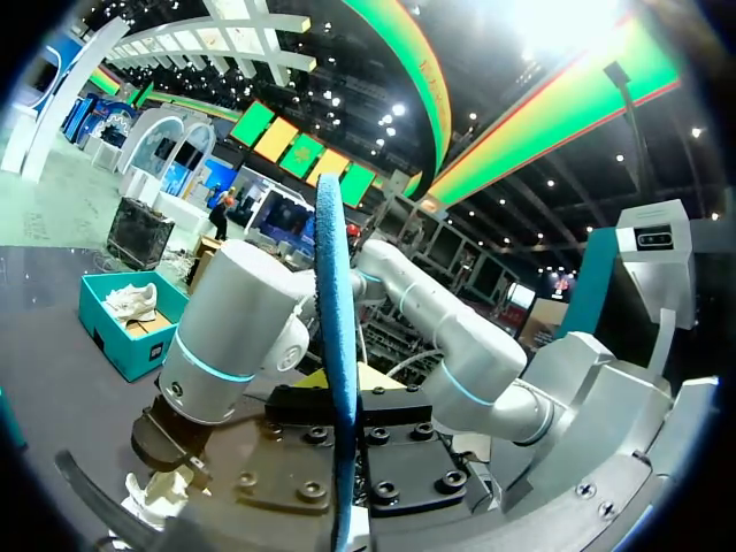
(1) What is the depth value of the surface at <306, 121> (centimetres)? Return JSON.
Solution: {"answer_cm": 642.7}
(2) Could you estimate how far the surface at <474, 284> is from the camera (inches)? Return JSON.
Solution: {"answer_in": 92.3}
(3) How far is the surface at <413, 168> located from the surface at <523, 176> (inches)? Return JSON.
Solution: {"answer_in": 126.1}
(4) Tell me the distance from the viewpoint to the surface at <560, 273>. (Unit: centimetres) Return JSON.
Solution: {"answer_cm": 577.4}
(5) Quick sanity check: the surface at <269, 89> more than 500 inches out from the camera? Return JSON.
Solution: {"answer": false}
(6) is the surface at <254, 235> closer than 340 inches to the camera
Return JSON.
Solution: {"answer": true}
